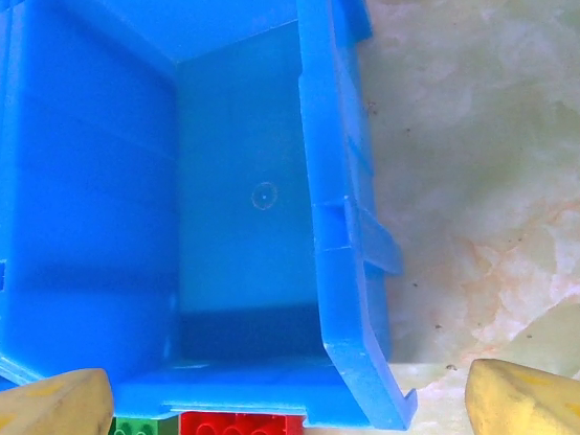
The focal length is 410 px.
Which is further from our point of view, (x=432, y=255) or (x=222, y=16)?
(x=222, y=16)

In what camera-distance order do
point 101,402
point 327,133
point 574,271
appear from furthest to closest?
point 574,271 > point 327,133 > point 101,402

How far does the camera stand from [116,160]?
0.730ft

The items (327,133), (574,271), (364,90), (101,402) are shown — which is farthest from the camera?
(364,90)

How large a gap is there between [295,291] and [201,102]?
143 mm

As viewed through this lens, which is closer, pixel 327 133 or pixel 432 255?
pixel 327 133

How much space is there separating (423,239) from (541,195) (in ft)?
0.186

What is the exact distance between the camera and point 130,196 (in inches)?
8.95

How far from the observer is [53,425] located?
0.071m

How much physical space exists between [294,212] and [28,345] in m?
0.143

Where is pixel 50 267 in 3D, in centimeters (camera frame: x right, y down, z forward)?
(-10.6, 2.2, 17.7)

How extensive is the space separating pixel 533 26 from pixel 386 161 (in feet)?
0.317

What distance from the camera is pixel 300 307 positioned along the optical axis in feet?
0.731

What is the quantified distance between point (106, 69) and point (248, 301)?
15.4cm

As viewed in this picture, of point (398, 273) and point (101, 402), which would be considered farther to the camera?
point (398, 273)

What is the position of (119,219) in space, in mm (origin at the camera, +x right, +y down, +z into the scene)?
(-92, 1, 218)

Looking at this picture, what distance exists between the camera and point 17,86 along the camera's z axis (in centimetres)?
17.8

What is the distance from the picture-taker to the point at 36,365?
165mm

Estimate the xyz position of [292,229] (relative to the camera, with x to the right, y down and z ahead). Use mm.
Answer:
(1, 7, 233)

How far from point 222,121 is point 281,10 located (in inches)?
3.03

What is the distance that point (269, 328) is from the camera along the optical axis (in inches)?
8.95

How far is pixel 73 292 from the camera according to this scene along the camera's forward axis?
0.186m

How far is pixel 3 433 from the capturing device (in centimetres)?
6.3
